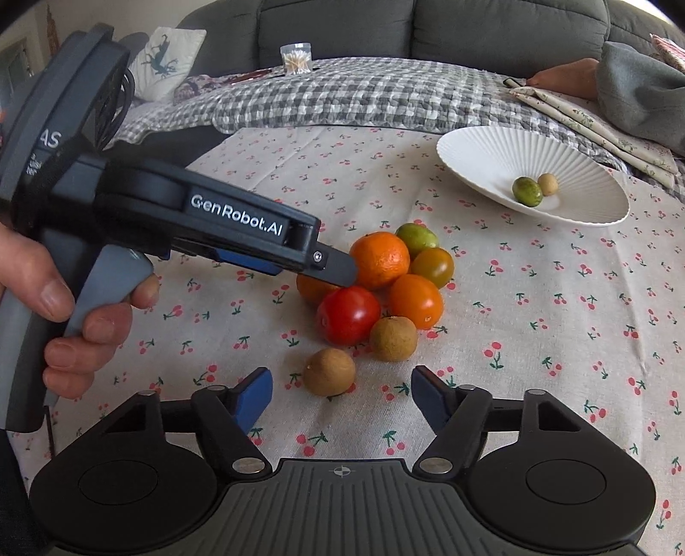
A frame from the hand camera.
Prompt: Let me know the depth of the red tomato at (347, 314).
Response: 18.3 cm

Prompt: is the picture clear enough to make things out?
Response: yes, it's mostly sharp and evenly lit, with slightly muted colours.

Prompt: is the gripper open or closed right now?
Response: it's open

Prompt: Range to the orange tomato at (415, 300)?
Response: 18.9 cm

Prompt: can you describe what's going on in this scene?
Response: a black gripper is reaching toward a small pile of round fruits on a table covered with a cherry-print cloth, while a hand holds a dark handheld device at the left. a white plate with a couple of small round items sits farther back. behind the table there's a dark grey sofa and some checked fabric.

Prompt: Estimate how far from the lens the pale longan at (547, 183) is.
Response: 27.2 cm

